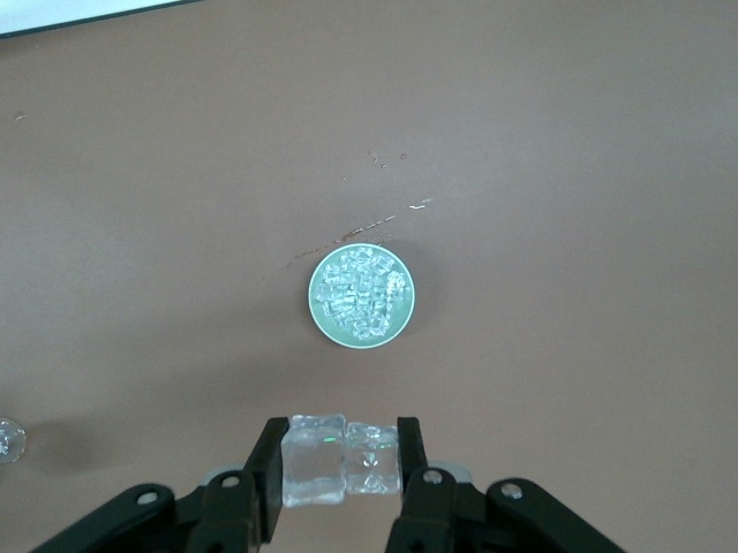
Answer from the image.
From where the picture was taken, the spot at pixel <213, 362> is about 62.8 centimeters away.
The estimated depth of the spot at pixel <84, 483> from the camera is 64.7 centimeters.
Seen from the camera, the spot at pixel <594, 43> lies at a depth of 58.4 centimeters.
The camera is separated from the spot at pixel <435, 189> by 60.4 centimeters.
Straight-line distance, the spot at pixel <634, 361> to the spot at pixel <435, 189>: 37.4 centimeters.
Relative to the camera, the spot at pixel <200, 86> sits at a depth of 59.0 centimeters.
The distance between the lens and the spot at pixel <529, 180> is 60.2 centimeters.
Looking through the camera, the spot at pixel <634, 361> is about 62.8 centimeters away.
